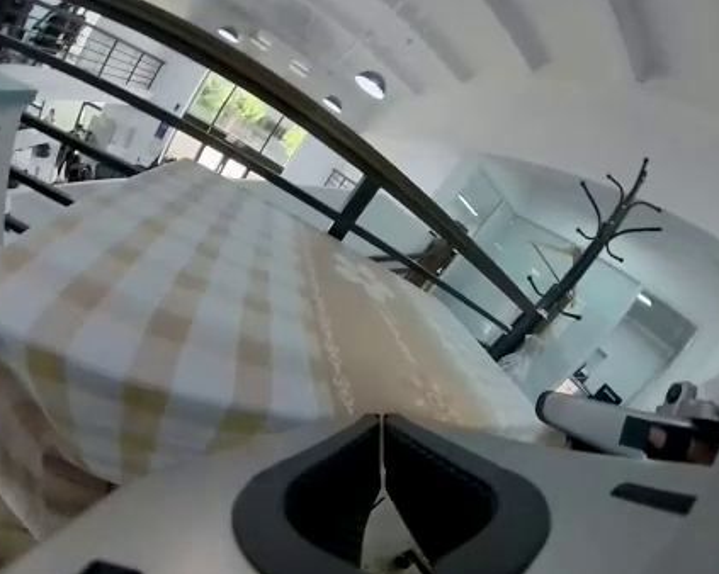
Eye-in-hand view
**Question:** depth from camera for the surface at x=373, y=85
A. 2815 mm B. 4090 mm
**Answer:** A

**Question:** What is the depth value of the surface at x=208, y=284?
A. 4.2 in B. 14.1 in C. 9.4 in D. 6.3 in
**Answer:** C

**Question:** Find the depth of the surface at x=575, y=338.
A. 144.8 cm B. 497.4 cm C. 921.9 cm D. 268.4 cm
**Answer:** D

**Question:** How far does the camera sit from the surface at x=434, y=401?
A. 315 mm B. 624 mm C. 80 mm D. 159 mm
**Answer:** A

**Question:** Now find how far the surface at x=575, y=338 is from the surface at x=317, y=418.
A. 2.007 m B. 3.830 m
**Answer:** B

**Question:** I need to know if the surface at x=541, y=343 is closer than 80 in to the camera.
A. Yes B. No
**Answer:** A

